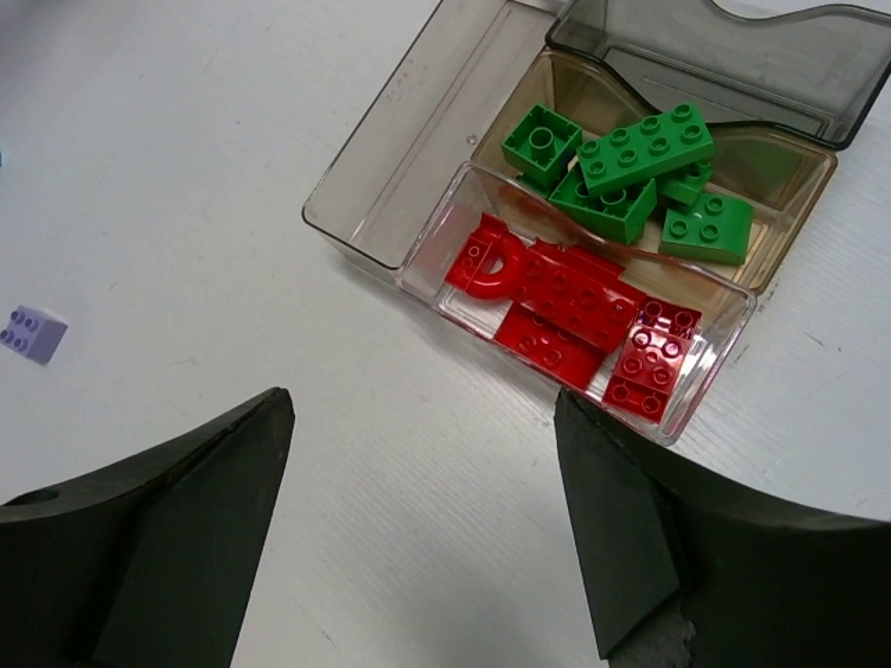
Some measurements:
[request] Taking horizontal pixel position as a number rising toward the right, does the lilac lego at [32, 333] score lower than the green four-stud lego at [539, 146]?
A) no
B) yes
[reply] B
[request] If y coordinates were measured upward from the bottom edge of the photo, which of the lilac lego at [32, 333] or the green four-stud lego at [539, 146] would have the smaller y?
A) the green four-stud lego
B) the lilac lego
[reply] B
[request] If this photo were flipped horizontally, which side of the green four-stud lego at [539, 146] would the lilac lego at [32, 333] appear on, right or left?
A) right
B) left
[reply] A
